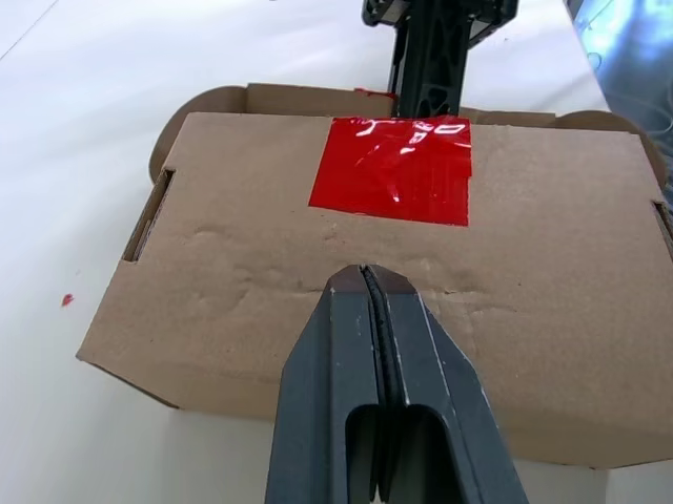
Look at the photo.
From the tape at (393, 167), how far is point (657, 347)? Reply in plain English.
76 mm
